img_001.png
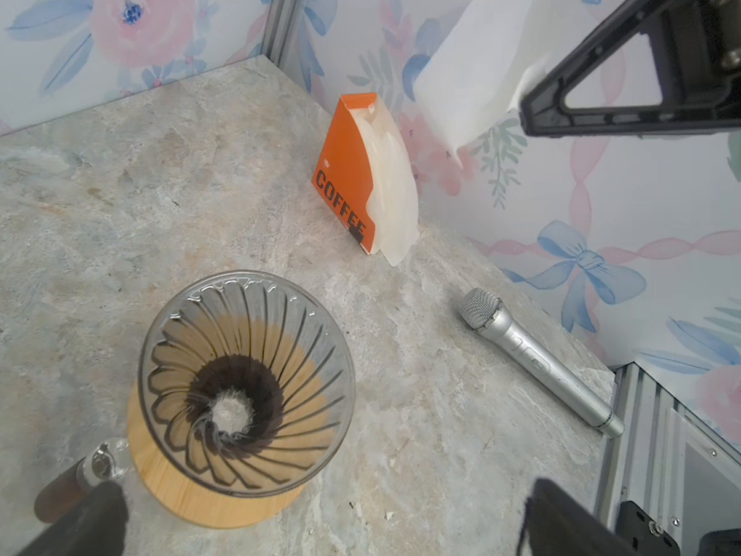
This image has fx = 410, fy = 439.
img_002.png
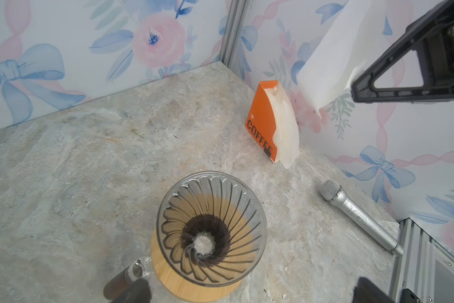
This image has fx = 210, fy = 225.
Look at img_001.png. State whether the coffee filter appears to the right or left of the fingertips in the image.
right
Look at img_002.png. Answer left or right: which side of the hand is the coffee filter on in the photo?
right
